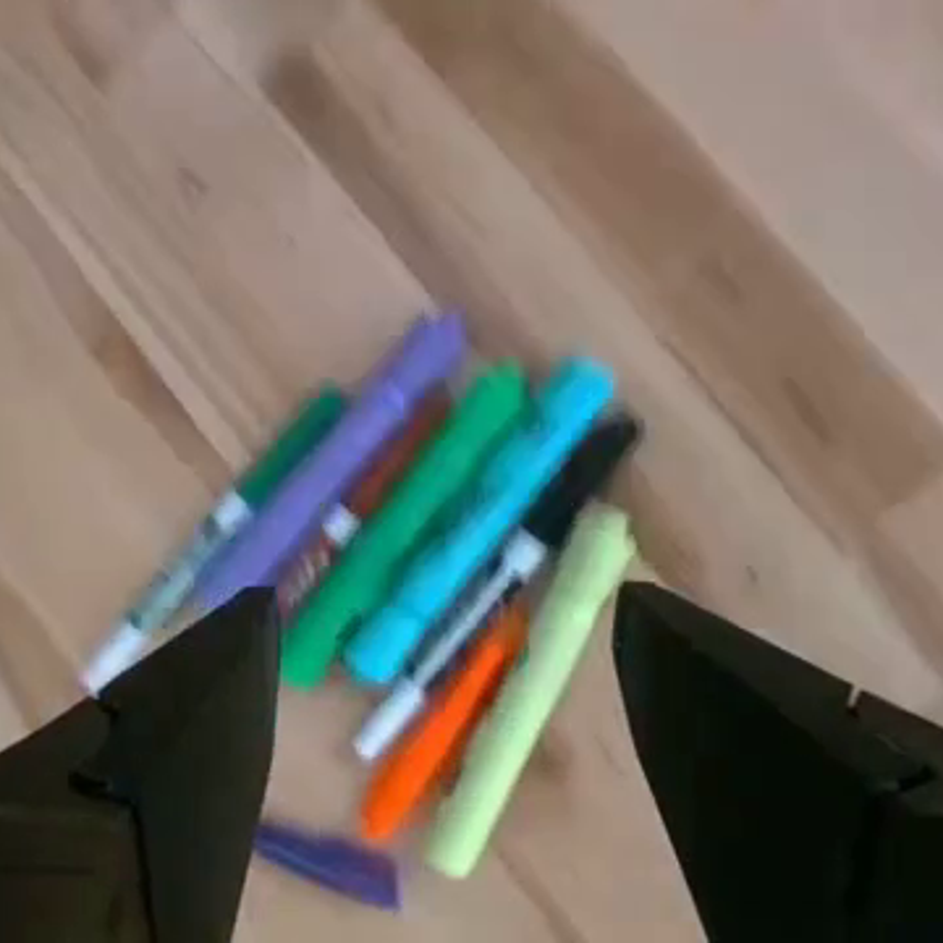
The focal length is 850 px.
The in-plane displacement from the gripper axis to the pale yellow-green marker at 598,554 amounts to 6 cm to the right and 6 cm down.
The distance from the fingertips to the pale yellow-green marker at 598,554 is 15 cm.
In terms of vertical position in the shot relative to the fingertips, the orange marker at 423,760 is further down.
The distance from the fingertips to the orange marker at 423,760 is 18 cm.
